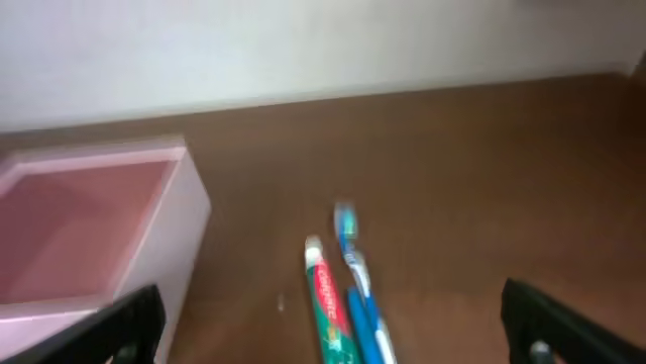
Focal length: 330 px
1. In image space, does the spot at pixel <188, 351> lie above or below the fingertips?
The spot at pixel <188, 351> appears below the fingertips in the 2D image.
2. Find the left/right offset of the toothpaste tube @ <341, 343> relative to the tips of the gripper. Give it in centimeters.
Close to 1.7 centimeters right.
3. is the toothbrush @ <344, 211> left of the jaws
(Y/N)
N.
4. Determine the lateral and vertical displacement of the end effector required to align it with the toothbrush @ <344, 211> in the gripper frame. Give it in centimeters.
The gripper should go 2.6 centimeters right and 11.3 centimeters down.
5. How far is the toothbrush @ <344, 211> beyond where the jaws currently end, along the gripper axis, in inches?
9.8 inches.
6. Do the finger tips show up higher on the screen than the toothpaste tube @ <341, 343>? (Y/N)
Y.
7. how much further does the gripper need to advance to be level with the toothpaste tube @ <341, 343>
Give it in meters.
I'd say 0.112 meters.
